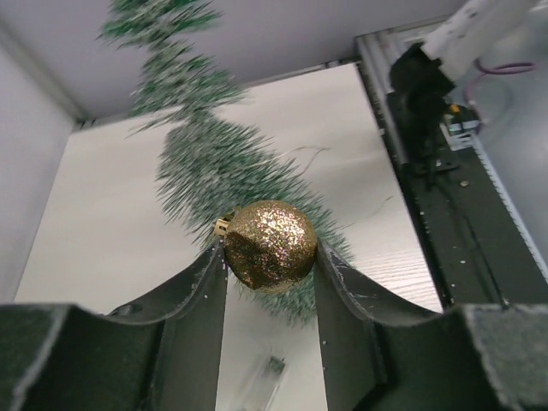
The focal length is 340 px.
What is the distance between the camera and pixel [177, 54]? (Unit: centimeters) 20.8
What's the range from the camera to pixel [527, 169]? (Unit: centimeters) 50.8
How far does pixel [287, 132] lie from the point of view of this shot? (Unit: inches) 26.1
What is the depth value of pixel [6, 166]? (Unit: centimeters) 65.6
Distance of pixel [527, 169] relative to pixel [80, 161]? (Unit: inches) 34.6
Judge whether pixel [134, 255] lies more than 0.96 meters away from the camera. No.
